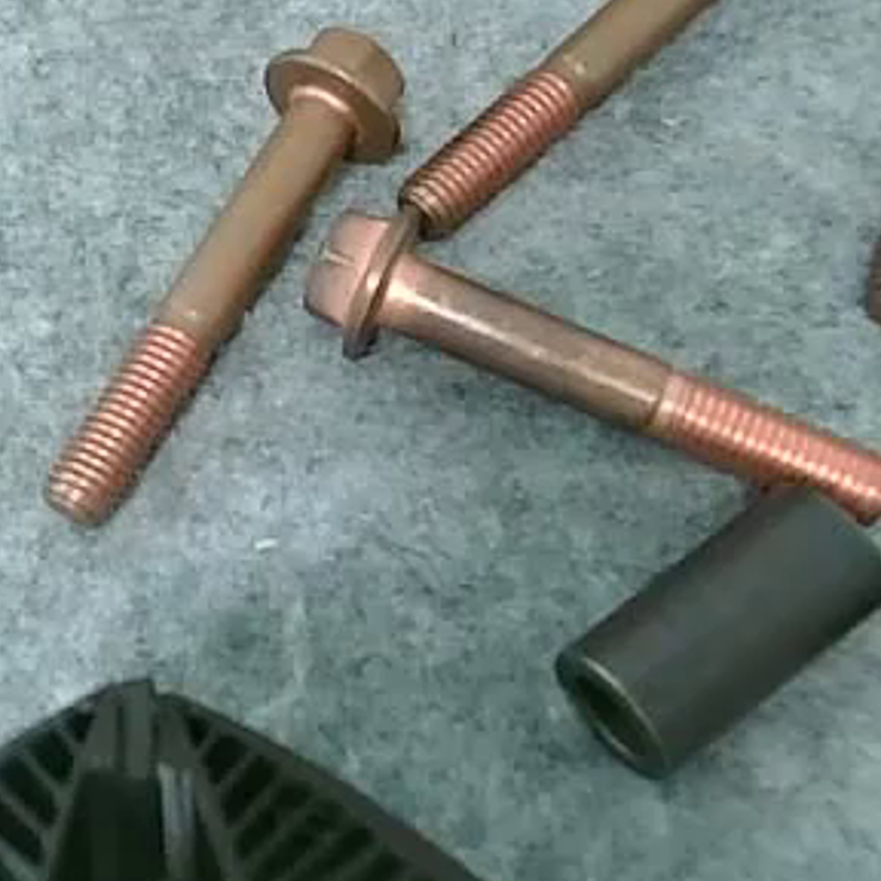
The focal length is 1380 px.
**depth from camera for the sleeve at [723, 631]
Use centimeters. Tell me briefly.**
About 15.0 cm.

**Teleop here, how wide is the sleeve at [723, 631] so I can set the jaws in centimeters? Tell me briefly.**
Something like 1.7 cm.

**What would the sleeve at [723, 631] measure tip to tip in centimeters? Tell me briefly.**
Roughly 3.7 cm.

